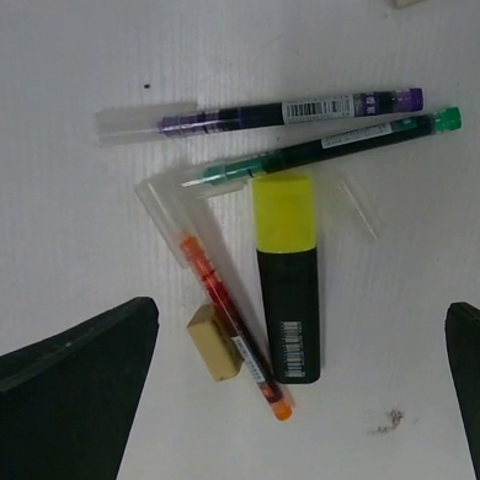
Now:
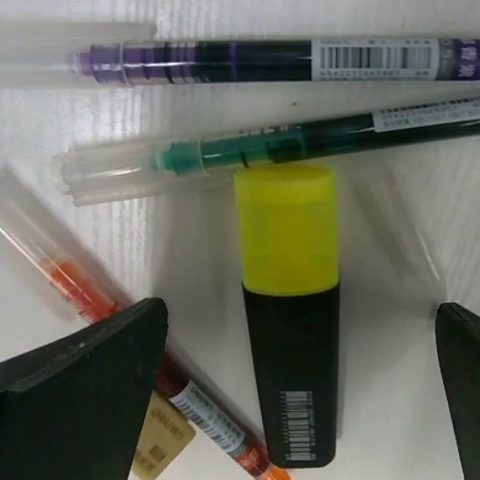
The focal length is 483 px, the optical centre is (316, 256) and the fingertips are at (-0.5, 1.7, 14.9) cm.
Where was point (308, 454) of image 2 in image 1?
[300, 372]
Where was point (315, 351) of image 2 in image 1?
[301, 291]
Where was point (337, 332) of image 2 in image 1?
[316, 277]
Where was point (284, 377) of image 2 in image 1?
[282, 310]
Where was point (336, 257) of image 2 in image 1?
[314, 228]
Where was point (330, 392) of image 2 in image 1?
[314, 321]
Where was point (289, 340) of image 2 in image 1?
[285, 283]
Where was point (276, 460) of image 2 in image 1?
[278, 377]
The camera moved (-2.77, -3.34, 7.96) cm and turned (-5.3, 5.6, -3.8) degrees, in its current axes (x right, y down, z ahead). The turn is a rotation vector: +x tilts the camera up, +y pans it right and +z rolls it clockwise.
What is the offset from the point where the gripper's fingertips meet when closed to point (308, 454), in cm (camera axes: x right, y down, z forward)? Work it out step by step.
Match in image 1: (300, 372)
Lens distortion: small
Corrected for the turn = (300, 372) rotated by (5.3, -5.6, 3.8) degrees = (247, 324)
Parallax in y = 324 - 454 = -130 px
Pixels from centre = 324 - 256 = 68 px
Depth = (focal length * move down - pixels from centre * move ahead) / parallax = (483 * (-3.34) - 68 * 7.96) / (-130) = (-1613.22 - 541.28) / (-130) = -2154.5 / (-130) = 16.6 cm
Right of the camera = (x - centre x) * depth / focal length = (308 - 316) * 16.6 / 483 = -0.3 cm
Down from the camera = (y - centre y) * depth / focal length = (454 - 256) * 16.6 / 483 = 6.8 cm
From the fingertips = (right, down, depth) - fingertips = (-0.3, 6.8, 16.6) - (-0.5, 1.7, 14.9) = (0.2, 5.1, 1.7) cm
If I closed now, would that point be between the fingertips? no
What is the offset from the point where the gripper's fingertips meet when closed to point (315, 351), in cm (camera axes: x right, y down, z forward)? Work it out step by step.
Match in image 1: (301, 291)
Lens distortion: small
Corrected for the turn = (301, 291) rotated by (5.3, -5.6, 3.8) degrees = (253, 244)
Parallax in y = 244 - 351 = -107 px
Pixels from centre = 244 - 256 = -12 px
Depth = (focal length * move down - pixels from centre * move ahead) / parallax = (483 * (-3.34) - (-12) * 7.96) / (-107) = (-1613.22 - (-95.52)) / (-107) = -1517.7 / (-107) = 14.2 cm
Right of the camera = (x - centre x) * depth / focal length = (315 - 316) * 14.2 / 483 = 0.0 cm
Down from the camera = (y - centre y) * depth / focal length = (351 - 256) * 14.2 / 483 = 2.8 cm
From the fingertips = (right, down, depth) - fingertips = (0.0, 2.8, 14.2) - (-0.5, 1.7, 14.9) = (0.5, 1.1, -0.7) cm
If I closed now, would that point be between the fingertips? yes
